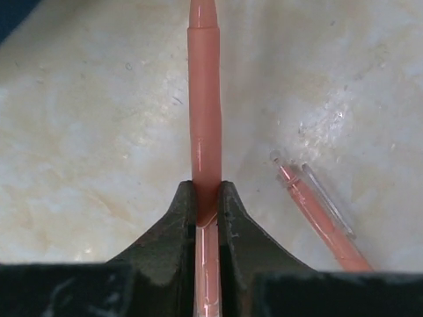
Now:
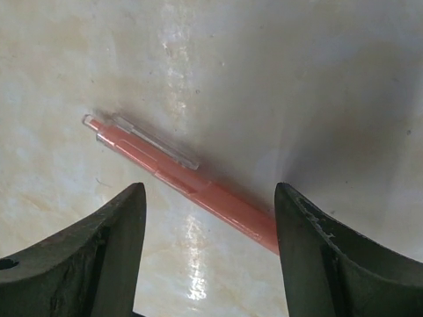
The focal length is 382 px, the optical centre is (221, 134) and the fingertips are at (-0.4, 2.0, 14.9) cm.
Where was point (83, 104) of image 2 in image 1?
[271, 145]
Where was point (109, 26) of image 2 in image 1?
[355, 103]
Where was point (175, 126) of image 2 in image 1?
[354, 199]
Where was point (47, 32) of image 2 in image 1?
[285, 71]
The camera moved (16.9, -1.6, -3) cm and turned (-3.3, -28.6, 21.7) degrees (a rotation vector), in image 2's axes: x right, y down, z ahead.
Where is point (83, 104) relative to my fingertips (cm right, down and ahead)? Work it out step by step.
In image 1: (271, 145)
Lens distortion: small
Without the rotation = (271, 145) rotated by (3.3, 28.6, -21.7) degrees = (490, 57)
Parallax in x = 490 - 83 = 407 px
Pixels from centre = 490 - 221 = 269 px
Depth = (focal length * move right - pixels from centre * move ahead) / parallax = (382 * 16.9 - 269 * (-3)) / 407 = (6455.8 - (-807)) / 407 = 7262.8 / 407 = 17.8 cm
Right of the camera = (x - centre x) * depth / focal length = (83 - 221) * 17.8 / 382 = -6.4 cm
Down from the camera = (y - centre y) * depth / focal length = (104 - 134) * 17.8 / 382 = -1.4 cm
From the fingertips = (right, down, depth) - fingertips = (-6.4, -1.4, 17.8) - (-0.4, 2.0, 14.9) = (-6.0, -3.4, 2.9) cm
Between the fingers? no
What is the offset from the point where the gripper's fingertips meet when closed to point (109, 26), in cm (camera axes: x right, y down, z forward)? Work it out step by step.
In image 1: (355, 103)
Lens distortion: small
Without the rotation = (355, 103) rotated by (3.3, 28.6, -21.7) degrees = (601, -48)
Parallax in x = 601 - 109 = 492 px
Pixels from centre = 601 - 221 = 380 px
Depth = (focal length * move right - pixels from centre * move ahead) / parallax = (382 * 16.9 - 380 * (-3)) / 492 = (6455.8 - (-1140)) / 492 = 7595.8 / 492 = 15.4 cm
Right of the camera = (x - centre x) * depth / focal length = (109 - 221) * 15.4 / 382 = -4.5 cm
Down from the camera = (y - centre y) * depth / focal length = (26 - 134) * 15.4 / 382 = -4.4 cm
From the fingertips = (right, down, depth) - fingertips = (-4.5, -4.4, 15.4) - (-0.4, 2.0, 14.9) = (-4.1, -6.4, 0.5) cm
Between the fingers? no
